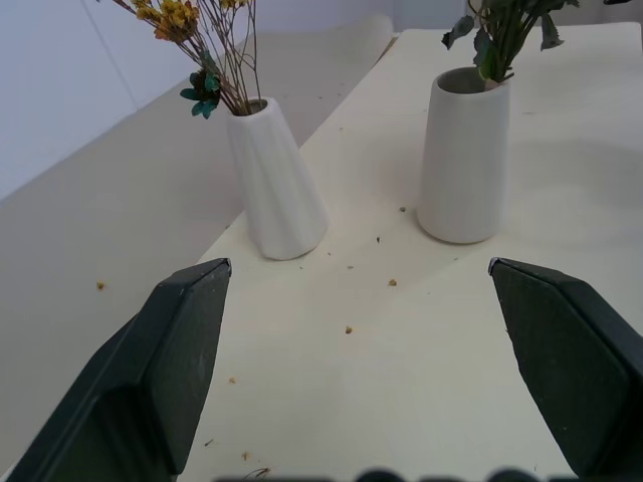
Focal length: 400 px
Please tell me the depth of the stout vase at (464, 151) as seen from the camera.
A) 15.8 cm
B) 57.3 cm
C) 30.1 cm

C

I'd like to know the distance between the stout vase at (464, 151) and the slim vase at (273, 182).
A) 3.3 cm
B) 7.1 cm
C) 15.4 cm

C

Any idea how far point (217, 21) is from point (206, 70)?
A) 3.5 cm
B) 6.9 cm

A

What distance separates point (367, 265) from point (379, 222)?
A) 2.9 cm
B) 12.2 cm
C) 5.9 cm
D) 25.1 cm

C

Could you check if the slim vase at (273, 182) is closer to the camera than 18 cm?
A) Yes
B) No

B

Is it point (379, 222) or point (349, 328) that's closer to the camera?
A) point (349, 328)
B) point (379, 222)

A

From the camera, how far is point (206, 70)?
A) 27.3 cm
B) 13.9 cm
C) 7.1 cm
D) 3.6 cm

A

